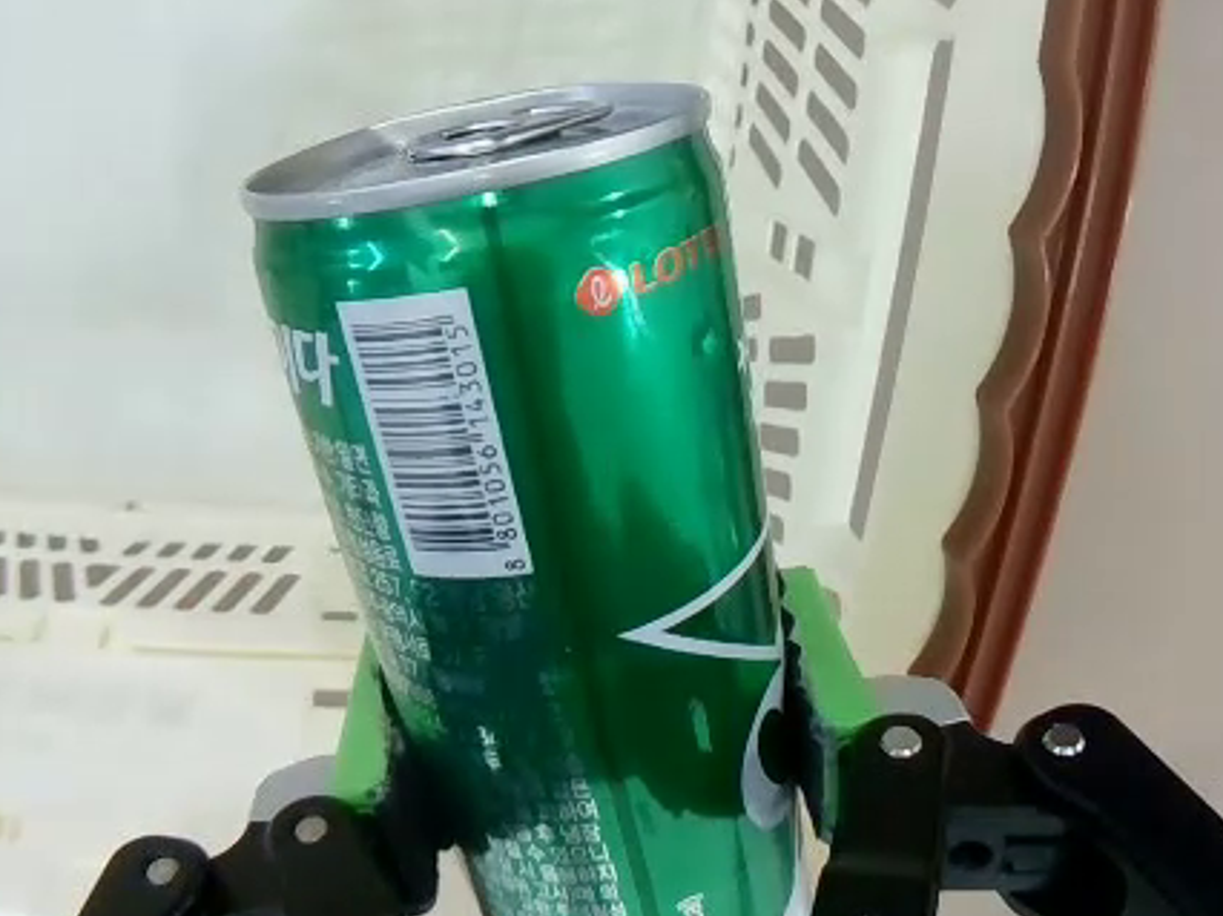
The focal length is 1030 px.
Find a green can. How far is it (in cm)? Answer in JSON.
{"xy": [498, 279], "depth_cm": 9.7}
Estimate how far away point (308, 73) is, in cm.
29.3
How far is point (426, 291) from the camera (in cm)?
9.7
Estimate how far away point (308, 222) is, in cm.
9.8
